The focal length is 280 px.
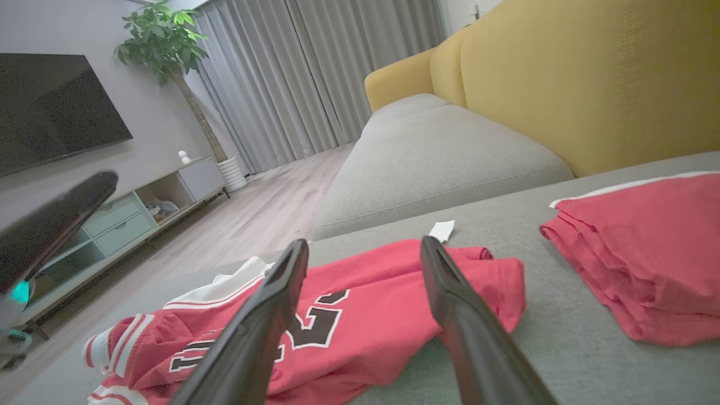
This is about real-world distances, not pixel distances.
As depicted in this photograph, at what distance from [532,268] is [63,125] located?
2945 mm

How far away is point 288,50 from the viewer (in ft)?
10.728

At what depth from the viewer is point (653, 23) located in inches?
13.66

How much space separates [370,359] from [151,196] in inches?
118.94

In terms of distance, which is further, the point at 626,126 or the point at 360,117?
the point at 360,117

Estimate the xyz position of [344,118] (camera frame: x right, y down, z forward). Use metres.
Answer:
(-0.206, -1.380, 3.580)

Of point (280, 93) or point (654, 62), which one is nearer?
point (654, 62)

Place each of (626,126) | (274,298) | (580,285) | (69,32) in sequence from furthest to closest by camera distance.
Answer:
(69,32), (626,126), (580,285), (274,298)

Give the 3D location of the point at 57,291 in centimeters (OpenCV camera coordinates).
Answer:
(-180.1, 38.7, 156.9)

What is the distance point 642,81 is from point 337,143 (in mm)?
3545

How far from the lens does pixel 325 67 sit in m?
3.320

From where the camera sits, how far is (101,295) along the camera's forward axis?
1.758 metres

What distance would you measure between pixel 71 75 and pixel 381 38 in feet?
9.438

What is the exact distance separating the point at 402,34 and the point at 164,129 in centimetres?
276.8

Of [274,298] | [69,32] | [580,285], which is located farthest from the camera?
[69,32]

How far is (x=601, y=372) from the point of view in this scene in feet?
0.498

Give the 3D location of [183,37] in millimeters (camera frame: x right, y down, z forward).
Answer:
(-1779, -1899, 2712)

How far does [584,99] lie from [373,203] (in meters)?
0.421

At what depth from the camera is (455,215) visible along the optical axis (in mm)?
375

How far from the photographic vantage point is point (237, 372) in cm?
6.1

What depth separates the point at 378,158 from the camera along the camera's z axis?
2.644 feet

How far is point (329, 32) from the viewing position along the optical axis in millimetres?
3151

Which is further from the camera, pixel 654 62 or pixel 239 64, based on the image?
pixel 239 64
